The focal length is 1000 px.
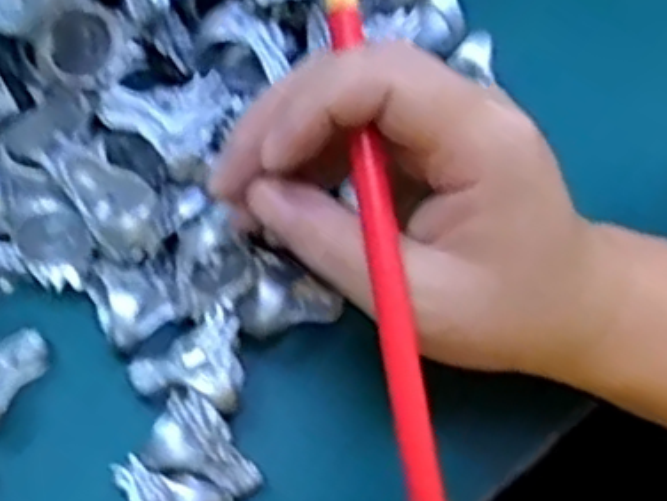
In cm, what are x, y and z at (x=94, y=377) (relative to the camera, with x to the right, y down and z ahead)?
(-7.9, 4.2, 32.6)

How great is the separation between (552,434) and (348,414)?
0.222 ft

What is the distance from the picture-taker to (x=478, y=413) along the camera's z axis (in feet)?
1.096

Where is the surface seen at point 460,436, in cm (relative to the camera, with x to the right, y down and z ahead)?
(4.1, 6.1, 33.3)

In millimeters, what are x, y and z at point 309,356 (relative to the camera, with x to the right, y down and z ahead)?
(-8, 35, 336)

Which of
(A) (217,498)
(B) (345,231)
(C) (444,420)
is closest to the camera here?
(B) (345,231)

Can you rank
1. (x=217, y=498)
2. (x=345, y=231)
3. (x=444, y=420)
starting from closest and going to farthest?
(x=345, y=231) < (x=217, y=498) < (x=444, y=420)

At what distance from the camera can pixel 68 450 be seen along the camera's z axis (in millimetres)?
318

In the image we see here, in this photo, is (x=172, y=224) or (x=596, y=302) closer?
(x=596, y=302)

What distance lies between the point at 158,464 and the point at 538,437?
4.96 inches

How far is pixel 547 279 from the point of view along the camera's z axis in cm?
27.5

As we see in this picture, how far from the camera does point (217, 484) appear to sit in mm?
305

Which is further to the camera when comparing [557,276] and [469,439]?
[469,439]

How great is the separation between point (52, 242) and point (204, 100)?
7.3 cm

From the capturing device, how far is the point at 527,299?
275mm

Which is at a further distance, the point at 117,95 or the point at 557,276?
the point at 117,95

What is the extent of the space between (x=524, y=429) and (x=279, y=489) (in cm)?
8.3

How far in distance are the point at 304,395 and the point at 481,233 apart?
0.328 ft

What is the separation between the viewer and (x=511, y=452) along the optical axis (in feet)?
1.099

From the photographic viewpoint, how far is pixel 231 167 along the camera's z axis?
0.908ft

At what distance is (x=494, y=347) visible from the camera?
0.931 ft

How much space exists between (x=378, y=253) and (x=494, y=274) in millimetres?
31

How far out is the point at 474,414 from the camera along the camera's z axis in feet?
1.096
